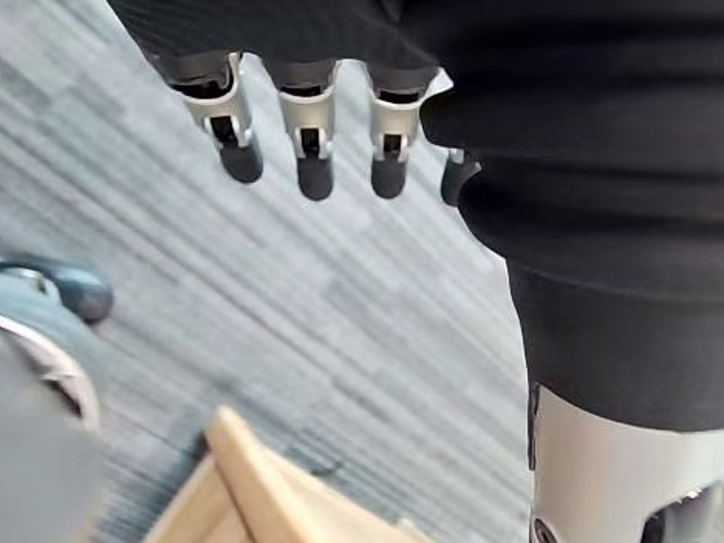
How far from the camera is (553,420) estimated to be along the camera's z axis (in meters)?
0.083

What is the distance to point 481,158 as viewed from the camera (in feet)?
0.223

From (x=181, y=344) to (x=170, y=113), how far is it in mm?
272

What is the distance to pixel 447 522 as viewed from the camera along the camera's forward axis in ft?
2.494

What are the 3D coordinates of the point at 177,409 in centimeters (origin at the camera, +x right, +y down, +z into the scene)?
(-22.3, 16.5, 56.1)

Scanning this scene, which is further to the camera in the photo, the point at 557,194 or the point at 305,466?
the point at 305,466

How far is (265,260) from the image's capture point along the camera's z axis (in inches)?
23.82

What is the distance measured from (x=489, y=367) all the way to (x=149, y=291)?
542 mm

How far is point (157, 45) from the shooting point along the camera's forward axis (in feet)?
0.329

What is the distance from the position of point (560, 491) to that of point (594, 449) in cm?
2.0

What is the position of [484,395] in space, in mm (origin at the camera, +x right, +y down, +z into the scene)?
(205, 208, 787)

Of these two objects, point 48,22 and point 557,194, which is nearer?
point 557,194

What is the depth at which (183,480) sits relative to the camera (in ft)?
1.871

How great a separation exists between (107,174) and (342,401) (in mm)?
415

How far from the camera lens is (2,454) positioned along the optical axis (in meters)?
0.161

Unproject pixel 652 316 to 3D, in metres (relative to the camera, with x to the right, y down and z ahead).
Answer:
(0.036, 0.006, 0.059)

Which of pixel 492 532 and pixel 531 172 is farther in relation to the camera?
pixel 492 532

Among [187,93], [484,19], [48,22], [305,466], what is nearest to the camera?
[484,19]

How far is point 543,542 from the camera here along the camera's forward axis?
10.6 centimetres

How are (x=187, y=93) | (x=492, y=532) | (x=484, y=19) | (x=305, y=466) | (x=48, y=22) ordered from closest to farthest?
1. (x=484, y=19)
2. (x=187, y=93)
3. (x=48, y=22)
4. (x=305, y=466)
5. (x=492, y=532)

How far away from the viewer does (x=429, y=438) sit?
2.422ft

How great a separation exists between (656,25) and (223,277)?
57.4 centimetres

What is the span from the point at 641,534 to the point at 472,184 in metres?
0.072
